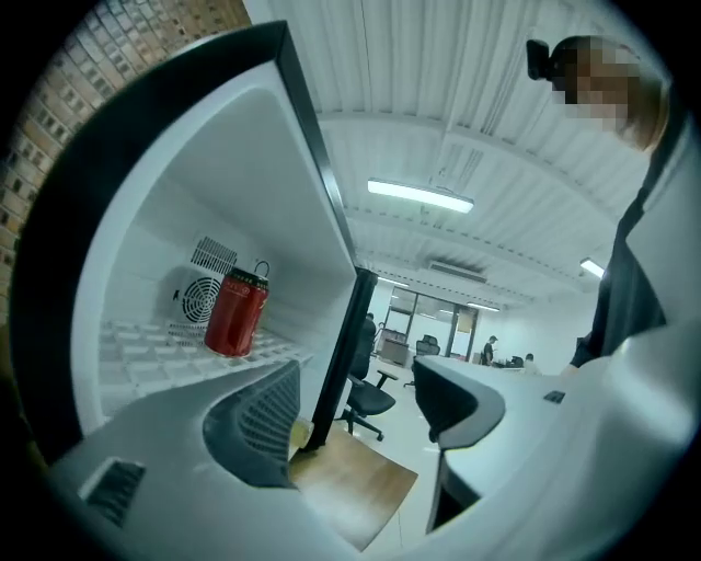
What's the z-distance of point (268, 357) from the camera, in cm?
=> Point (268, 357) has a depth from the camera of 23.1 centimetres.
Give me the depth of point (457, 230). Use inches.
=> Looking through the camera, point (457, 230) is about 106.0 inches away.
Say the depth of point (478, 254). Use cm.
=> The estimated depth of point (478, 254) from the camera is 295.8 centimetres.
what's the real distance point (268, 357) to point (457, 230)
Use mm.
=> Going straight from point (268, 357) to point (457, 230) covers 3381 millimetres.
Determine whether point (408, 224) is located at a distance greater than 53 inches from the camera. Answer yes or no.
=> Yes
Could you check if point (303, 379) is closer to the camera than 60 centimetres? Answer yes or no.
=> Yes
